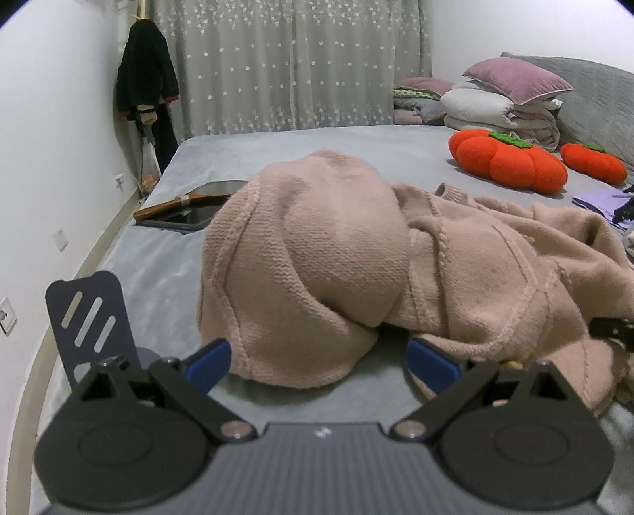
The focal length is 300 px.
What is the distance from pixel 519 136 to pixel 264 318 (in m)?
1.597

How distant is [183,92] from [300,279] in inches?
92.88

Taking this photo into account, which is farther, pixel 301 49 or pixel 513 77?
pixel 301 49

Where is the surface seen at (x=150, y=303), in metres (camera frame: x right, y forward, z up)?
(-0.185, 0.277, -0.033)

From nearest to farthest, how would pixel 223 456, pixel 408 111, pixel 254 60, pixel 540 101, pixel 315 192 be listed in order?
pixel 223 456
pixel 315 192
pixel 540 101
pixel 254 60
pixel 408 111

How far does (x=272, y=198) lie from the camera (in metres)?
0.185

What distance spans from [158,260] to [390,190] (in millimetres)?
299

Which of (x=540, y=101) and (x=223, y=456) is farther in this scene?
(x=540, y=101)

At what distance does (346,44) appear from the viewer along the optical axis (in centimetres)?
190.0

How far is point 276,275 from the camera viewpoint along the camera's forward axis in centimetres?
17.1

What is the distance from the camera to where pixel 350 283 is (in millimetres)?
192

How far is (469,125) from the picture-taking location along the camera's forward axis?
53.72 inches

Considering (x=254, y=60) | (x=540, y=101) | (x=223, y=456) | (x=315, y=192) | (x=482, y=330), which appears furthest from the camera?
(x=254, y=60)

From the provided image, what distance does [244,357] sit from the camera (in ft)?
0.609

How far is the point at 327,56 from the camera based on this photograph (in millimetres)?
1923

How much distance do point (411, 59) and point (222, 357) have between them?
3.011m

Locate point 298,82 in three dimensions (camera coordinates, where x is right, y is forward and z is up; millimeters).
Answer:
(-188, 1975, 1499)

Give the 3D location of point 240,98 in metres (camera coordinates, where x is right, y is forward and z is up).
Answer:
(-0.643, 1.943, 1.364)

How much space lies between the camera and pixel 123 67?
1280mm

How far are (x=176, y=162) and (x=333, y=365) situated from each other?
1003 mm

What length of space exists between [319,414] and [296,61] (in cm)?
244.3

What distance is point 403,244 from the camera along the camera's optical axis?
205 mm

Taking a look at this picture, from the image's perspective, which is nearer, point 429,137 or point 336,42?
point 429,137
